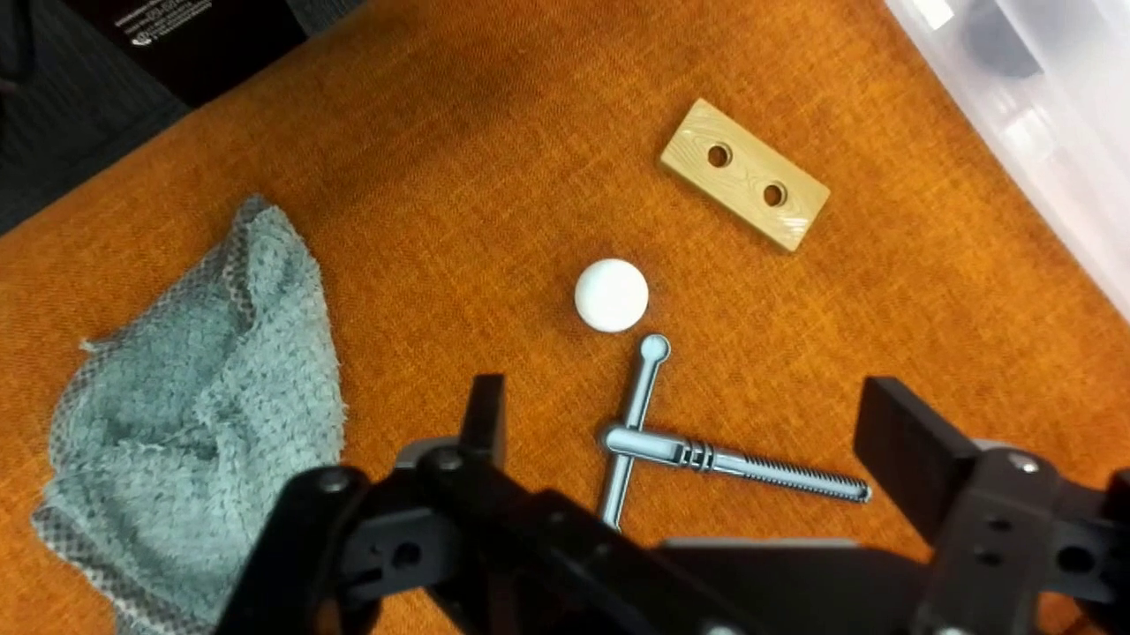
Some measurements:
Estimate the distance between the camera and the grey cloth at 201,411. Roughly is fine.
12 inches

Check whether the width of the smooth white ball is under 0.6 inches. Write 1 for yes and 0 for no.
0

Guess the length of the wooden block. Roughly is fine.
3 inches

